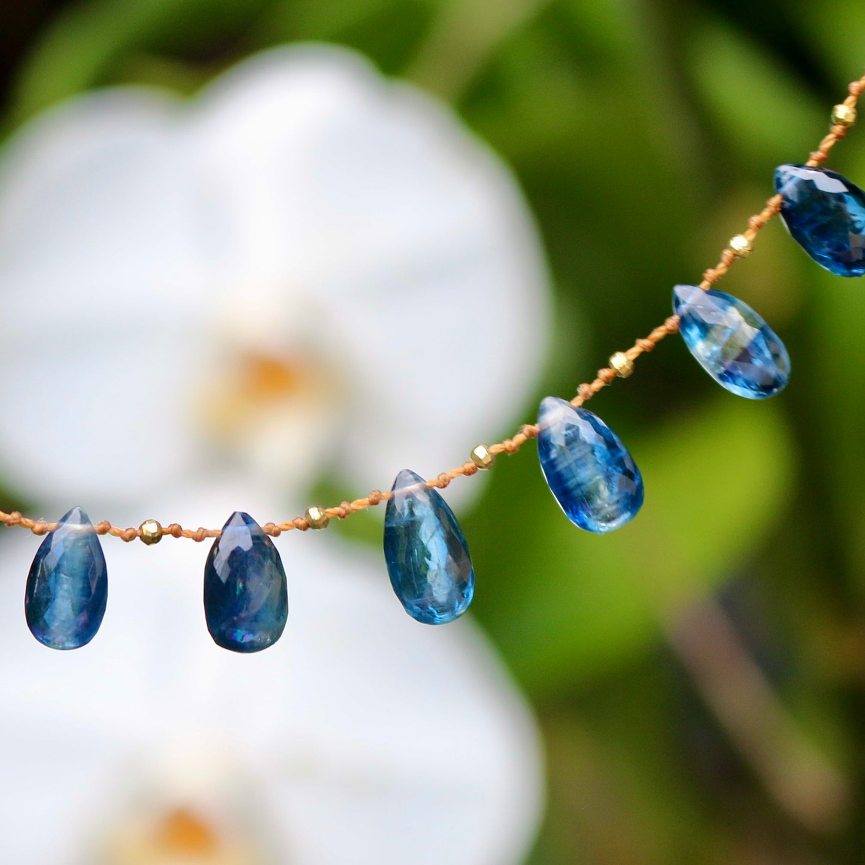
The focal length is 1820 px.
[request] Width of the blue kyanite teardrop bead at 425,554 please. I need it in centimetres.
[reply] ~0.6 cm.
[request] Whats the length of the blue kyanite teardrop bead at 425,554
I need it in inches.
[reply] ~0.4 in.
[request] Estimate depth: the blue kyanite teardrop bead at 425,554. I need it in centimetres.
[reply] ~12.5 cm.
